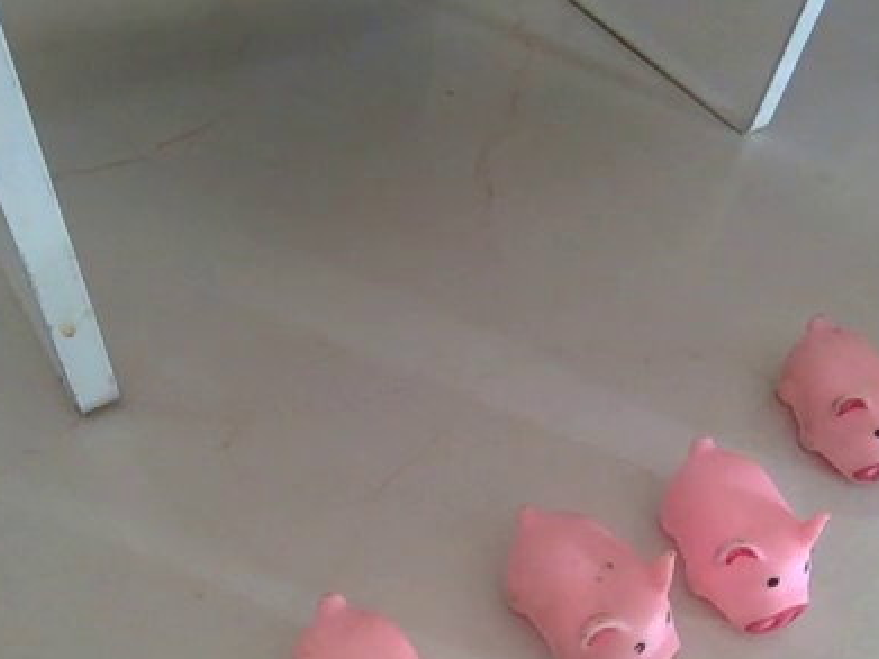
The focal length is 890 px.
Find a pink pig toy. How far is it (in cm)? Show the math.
Pixel: (599, 603)
Endpoints: (508, 568), (676, 636)
Size in pixels = sqrt((676 - 508)**2 + (636 - 568)**2) = 181 px
True size ~ 4.2 cm
Distance = focal length * true size / size in pixels = 890 * 4.2 / 181 = 20.7 cm
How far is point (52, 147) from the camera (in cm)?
31.6
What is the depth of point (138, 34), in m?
0.365
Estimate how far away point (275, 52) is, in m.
0.368
